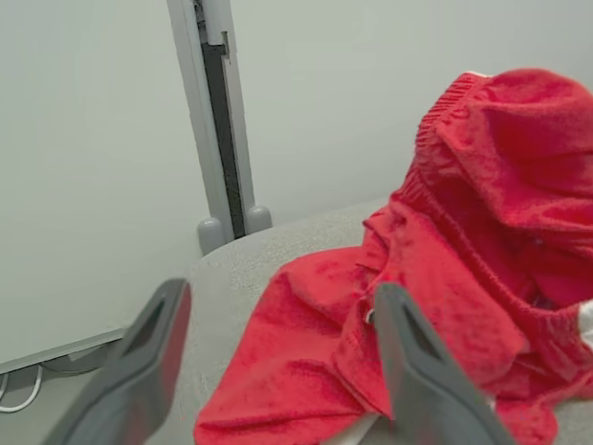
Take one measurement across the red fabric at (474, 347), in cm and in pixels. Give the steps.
Actual size ≈ 13.4 cm
Edges: (362, 243), (556, 423)
Size in pixels = √((556 - 362)² + (423 - 243)²) = 265 px
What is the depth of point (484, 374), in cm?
20.6
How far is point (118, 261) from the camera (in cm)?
71.5
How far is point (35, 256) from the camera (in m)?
0.666
